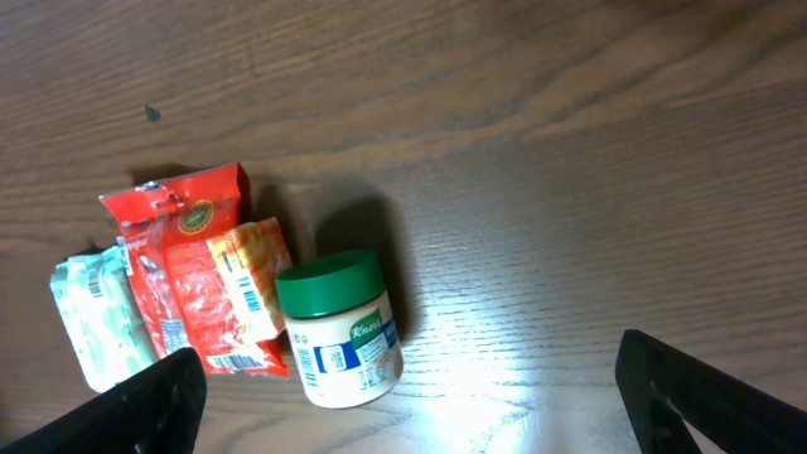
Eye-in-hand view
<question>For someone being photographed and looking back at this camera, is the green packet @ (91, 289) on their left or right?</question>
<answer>right</answer>
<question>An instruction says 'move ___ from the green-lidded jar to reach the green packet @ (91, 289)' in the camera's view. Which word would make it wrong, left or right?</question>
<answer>right</answer>
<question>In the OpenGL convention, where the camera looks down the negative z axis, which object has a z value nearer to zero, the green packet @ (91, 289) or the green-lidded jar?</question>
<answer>the green-lidded jar</answer>
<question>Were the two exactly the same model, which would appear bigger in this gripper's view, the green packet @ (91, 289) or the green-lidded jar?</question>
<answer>the green-lidded jar</answer>
